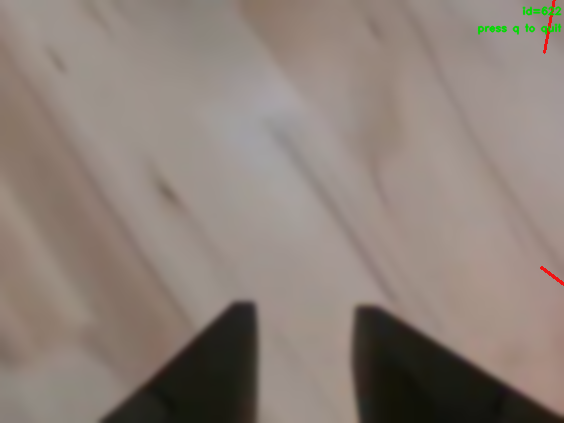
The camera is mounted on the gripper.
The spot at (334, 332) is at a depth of 287mm.
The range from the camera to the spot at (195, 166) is 290mm.
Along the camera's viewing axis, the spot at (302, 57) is 297mm out.
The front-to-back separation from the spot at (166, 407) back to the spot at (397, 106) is 229mm.
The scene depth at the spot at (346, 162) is 294mm.
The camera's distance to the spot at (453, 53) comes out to 301mm.
